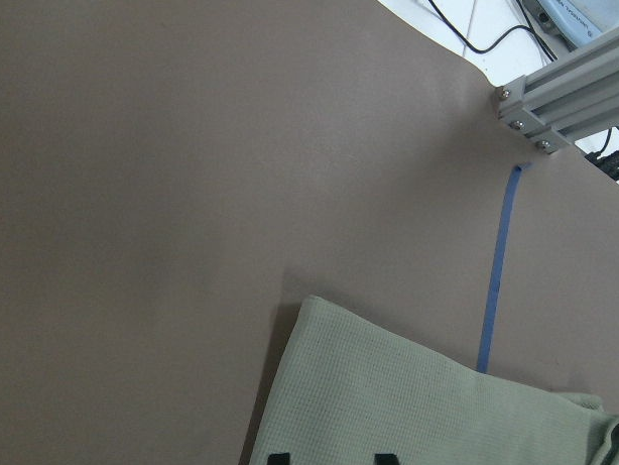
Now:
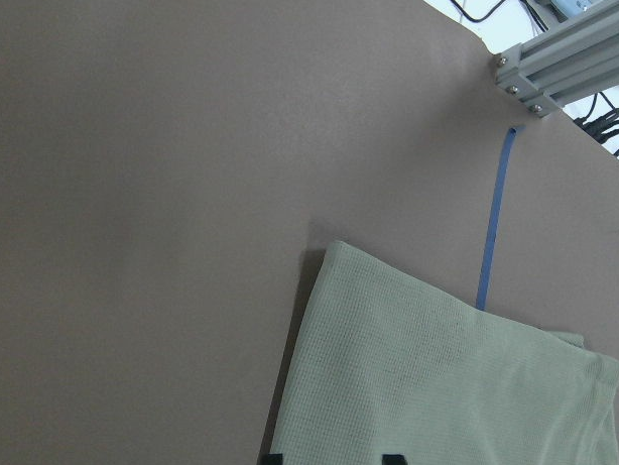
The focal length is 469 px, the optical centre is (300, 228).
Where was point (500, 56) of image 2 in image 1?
[503, 89]
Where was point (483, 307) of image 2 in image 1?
[485, 367]
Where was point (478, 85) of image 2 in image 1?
[478, 120]
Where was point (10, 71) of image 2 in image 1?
out of view
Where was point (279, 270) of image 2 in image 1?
[245, 330]
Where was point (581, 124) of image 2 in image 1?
[594, 159]
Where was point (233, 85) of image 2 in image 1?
[199, 121]
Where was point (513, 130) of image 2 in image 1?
[518, 168]
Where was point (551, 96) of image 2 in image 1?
[560, 131]
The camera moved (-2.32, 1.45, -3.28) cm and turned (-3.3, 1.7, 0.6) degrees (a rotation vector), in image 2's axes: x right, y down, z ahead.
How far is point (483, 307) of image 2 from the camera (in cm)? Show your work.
Same point in image 1: (485, 367)
Lens distortion: small
Corrected for the turn = (485, 367) rotated by (3.3, -1.7, -0.6) degrees = (468, 335)
Disparity in y = 335 - 307 = 28 px
Pixels from centre = 335 - 228 = 107 px
Depth = (focal length * move down - pixels from centre * move ahead) / disparity = (469 * 1.45 - 107 * (-3.28)) / 28 = (680.05 - (-350.96)) / 28 = 1031.01 / 28 = 36.8 cm
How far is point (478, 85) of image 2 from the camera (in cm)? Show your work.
Same point in image 1: (478, 120)
Lens distortion: small
Corrected for the turn = (478, 120) rotated by (3.3, -1.7, -0.6) degrees = (464, 91)
Disparity in x = 464 - 478 = -14 px
Pixels from centre = 464 - 300 = 164 px
Depth = (focal length * move right - pixels from centre * move ahead) / disparity = (469 * (-2.32) - 164 * (-3.28)) / (-14) = (-1088.08 - (-537.92)) / (-14) = -550.16 / (-14) = 39.3 cm
